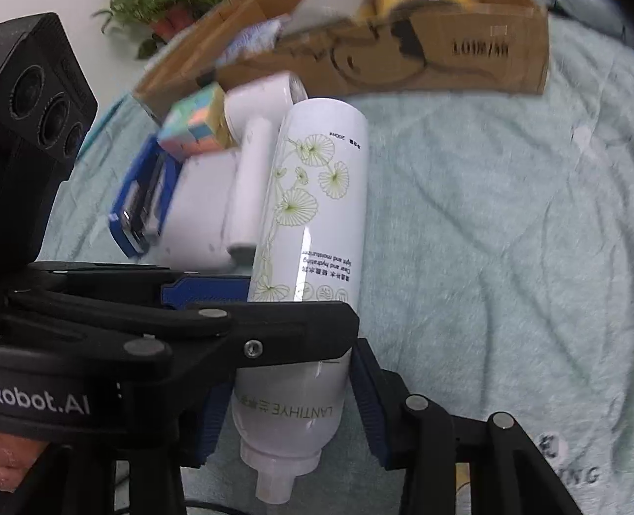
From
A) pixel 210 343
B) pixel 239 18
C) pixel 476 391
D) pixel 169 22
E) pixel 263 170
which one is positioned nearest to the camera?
pixel 210 343

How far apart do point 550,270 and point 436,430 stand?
0.401 ft

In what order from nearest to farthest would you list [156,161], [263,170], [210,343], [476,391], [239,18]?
1. [210,343]
2. [476,391]
3. [263,170]
4. [156,161]
5. [239,18]

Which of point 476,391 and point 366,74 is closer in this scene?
point 476,391

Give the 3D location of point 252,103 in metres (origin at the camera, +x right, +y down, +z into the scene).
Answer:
(-0.048, -0.121, 0.211)

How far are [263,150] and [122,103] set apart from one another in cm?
52.2

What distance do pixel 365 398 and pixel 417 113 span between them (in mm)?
192

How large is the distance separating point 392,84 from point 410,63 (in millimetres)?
26

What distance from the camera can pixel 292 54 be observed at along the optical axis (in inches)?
8.69

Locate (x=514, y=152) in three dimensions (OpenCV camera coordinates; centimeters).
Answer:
(12.6, -6.6, 15.4)

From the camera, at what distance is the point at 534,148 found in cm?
14.6

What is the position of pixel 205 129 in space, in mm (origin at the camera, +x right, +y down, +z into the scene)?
(-95, -112, 235)

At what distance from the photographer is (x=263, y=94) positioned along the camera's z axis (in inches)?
8.16

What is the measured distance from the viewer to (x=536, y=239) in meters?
0.137

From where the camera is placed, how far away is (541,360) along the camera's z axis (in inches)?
4.50

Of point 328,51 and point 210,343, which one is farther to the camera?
point 328,51

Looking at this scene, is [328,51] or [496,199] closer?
[496,199]

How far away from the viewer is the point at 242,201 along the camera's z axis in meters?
0.191

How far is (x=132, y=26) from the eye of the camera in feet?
2.207

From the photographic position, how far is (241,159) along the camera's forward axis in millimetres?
211

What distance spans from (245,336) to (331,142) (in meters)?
0.090

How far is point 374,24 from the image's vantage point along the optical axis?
0.585 feet

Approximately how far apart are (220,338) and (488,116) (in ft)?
0.697
